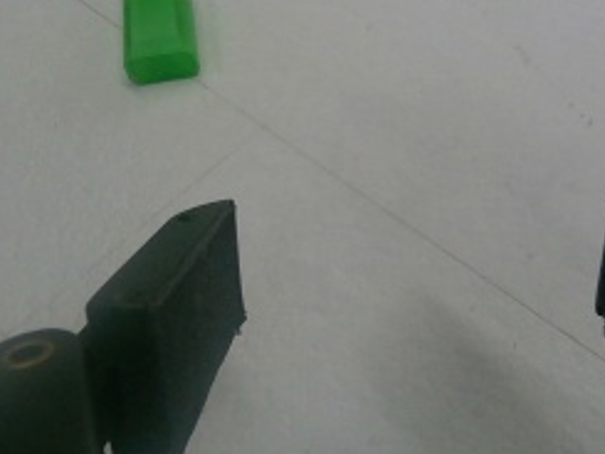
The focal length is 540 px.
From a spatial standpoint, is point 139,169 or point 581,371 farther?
point 139,169

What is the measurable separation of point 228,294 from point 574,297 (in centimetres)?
9.8

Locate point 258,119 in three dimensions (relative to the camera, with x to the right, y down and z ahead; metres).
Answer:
(-0.014, -0.036, 0.181)

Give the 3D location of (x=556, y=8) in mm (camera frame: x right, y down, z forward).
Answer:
(101, -87, 199)

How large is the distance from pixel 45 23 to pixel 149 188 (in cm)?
9.5

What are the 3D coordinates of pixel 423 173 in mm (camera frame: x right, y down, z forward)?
(38, -17, 165)

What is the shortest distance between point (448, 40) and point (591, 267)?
0.10 metres

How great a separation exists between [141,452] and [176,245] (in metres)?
0.03

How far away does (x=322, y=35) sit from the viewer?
20.0cm

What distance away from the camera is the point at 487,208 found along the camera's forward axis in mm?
156

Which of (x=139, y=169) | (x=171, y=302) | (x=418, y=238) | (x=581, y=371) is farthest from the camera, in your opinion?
(x=139, y=169)

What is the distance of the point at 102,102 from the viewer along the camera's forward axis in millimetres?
191

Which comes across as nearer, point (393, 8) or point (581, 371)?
point (581, 371)

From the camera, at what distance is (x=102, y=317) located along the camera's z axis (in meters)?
0.07

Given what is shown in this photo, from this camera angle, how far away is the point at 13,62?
0.673ft

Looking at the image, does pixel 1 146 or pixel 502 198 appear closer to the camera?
pixel 502 198

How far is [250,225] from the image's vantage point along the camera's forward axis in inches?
6.34

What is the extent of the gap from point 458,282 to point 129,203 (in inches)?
3.93

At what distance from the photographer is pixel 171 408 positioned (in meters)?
0.07

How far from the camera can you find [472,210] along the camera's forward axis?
6.16 inches

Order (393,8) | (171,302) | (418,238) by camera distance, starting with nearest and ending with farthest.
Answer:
(171,302) → (418,238) → (393,8)

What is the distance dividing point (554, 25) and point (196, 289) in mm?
182

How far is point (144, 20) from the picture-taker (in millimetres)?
190
